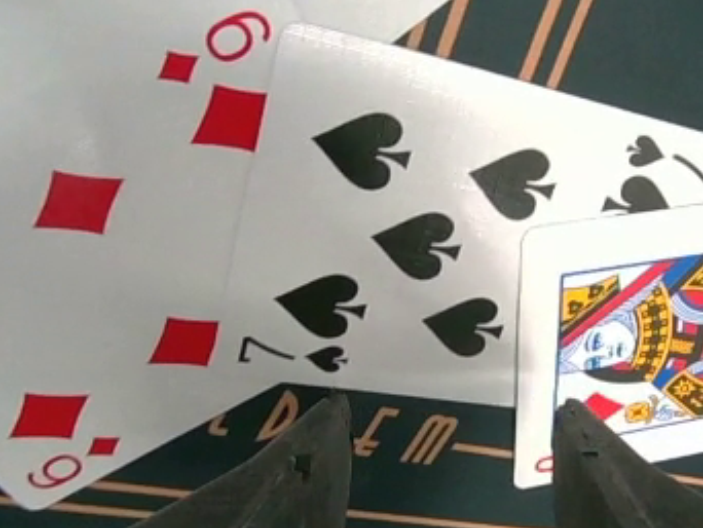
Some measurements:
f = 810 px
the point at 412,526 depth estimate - 17.3 cm
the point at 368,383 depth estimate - 15.5 cm
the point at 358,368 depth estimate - 15.3 cm
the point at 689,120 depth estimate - 14.2 cm
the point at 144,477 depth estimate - 15.7 cm
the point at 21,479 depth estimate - 15.3 cm
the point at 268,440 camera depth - 15.7 cm
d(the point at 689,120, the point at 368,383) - 7.7 cm
